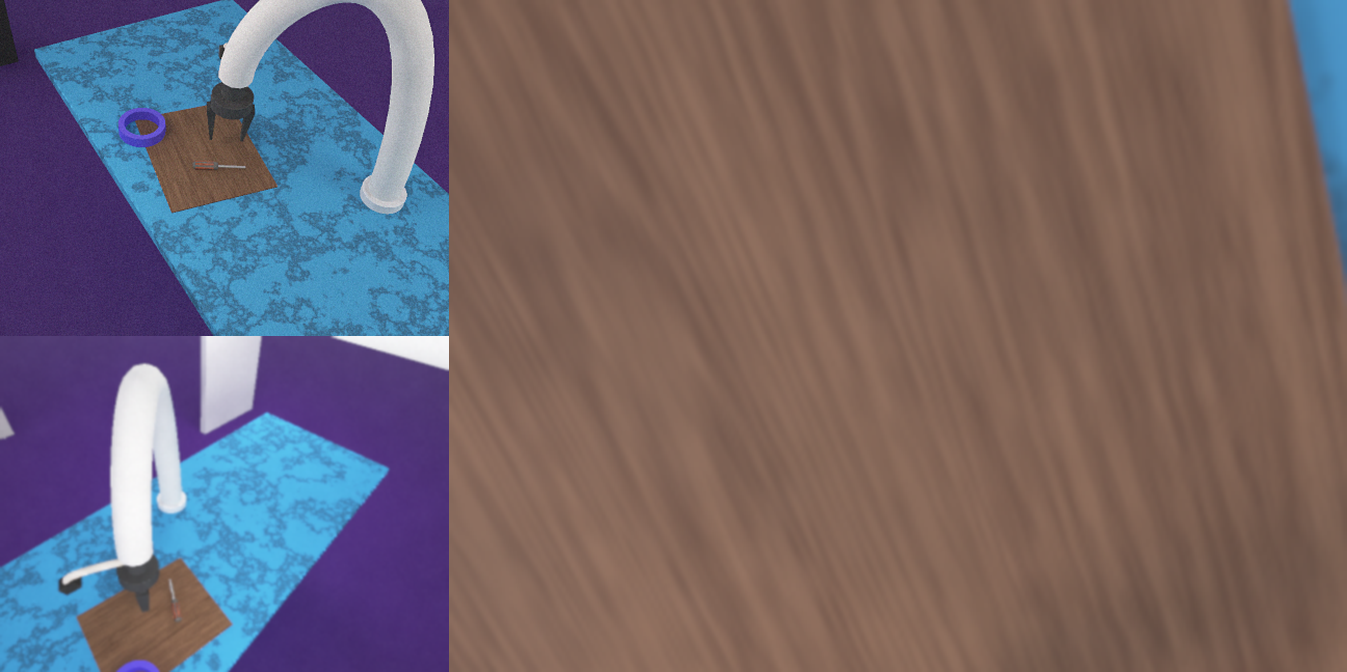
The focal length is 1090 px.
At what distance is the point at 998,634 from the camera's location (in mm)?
166

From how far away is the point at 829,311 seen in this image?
0.509 ft

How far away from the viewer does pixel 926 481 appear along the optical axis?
0.161 m

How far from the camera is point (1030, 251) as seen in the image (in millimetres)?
150

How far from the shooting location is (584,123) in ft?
0.499

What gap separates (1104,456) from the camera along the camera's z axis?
15.7 centimetres

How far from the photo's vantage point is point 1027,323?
153mm

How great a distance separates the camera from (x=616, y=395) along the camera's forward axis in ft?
0.532
